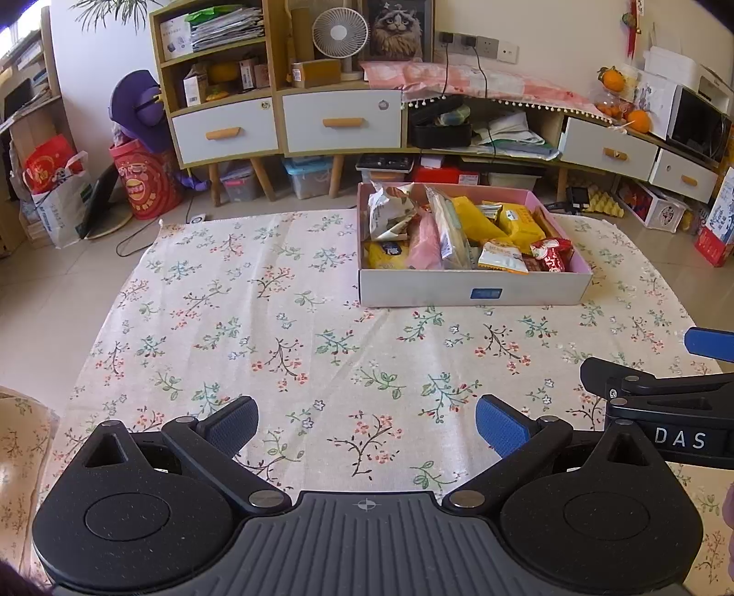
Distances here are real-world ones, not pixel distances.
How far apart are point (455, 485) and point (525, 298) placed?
0.673 feet

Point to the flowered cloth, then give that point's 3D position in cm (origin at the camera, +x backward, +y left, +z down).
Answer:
(275,321), at (-33.4, 9.3, 0.4)

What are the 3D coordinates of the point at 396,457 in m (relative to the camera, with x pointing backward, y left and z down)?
(-0.237, -0.021, 0.103)

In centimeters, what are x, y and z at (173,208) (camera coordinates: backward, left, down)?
(-116.5, 78.0, -43.7)

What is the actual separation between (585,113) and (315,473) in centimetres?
126.4

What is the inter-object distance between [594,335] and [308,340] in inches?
11.70

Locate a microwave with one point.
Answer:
(697,123)

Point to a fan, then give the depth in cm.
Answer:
[339, 32], 79.6 cm

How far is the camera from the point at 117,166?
97.8 cm

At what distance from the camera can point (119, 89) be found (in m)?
0.740

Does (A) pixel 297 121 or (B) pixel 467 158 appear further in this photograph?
(B) pixel 467 158

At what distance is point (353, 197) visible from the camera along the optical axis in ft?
3.809

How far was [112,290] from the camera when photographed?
2.886 ft

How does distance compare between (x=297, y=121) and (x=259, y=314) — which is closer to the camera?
(x=259, y=314)

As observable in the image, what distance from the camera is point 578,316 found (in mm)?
327

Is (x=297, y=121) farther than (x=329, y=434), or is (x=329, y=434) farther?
(x=297, y=121)

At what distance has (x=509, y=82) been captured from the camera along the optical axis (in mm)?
847

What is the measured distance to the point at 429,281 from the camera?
0.311 m

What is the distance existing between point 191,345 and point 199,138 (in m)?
0.954

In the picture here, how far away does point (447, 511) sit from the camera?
5.8 centimetres
